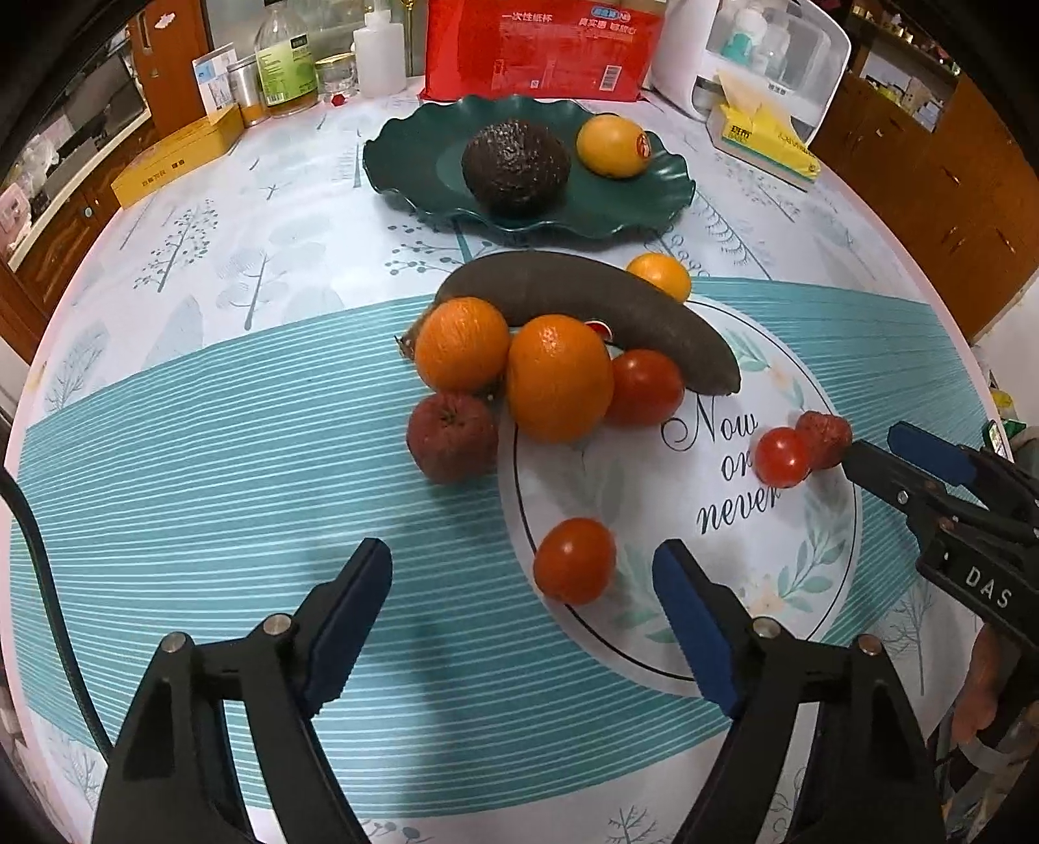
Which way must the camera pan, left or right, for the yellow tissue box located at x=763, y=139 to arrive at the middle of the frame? right
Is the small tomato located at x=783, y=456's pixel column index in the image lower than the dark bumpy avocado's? no
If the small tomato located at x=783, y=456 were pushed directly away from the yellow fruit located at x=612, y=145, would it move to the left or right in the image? right
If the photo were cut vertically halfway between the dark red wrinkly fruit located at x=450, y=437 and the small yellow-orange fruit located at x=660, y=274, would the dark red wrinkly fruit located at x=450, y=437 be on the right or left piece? left
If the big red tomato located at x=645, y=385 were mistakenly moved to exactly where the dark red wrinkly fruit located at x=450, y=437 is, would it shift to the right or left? left
